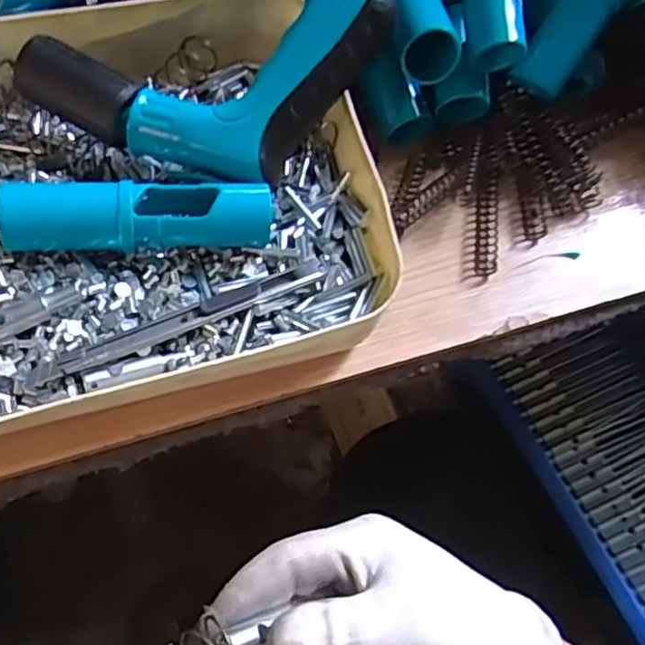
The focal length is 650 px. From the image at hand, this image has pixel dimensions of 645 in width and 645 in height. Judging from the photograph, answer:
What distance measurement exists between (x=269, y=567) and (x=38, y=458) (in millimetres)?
118

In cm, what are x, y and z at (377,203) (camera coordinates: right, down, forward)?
(2.5, -5.7, 31.9)

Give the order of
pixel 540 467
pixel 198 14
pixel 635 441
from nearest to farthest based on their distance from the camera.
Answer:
pixel 198 14 → pixel 540 467 → pixel 635 441

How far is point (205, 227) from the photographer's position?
0.29m

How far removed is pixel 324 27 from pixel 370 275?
11.5 cm

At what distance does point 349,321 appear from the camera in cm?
29.8

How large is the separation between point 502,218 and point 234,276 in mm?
162

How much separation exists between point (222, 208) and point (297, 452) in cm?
63.0

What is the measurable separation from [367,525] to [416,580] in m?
0.03

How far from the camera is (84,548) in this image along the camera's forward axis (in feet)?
2.65

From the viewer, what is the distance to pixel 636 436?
1.908ft

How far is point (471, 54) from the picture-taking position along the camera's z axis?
36.1 cm

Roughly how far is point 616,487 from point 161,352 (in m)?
0.43

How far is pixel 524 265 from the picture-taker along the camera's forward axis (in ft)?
1.21

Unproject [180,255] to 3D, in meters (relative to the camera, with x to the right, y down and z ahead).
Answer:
(-0.069, -0.032, 0.306)

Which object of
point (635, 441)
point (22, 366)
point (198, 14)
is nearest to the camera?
point (22, 366)

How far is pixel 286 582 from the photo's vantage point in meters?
0.27

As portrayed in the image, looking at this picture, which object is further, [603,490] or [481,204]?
[603,490]

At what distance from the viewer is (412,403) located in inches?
27.07

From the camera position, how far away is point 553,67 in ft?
1.25

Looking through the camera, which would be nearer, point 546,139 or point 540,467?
point 546,139

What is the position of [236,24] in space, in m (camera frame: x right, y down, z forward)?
(-0.052, -0.175, 0.383)

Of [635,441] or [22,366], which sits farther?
[635,441]
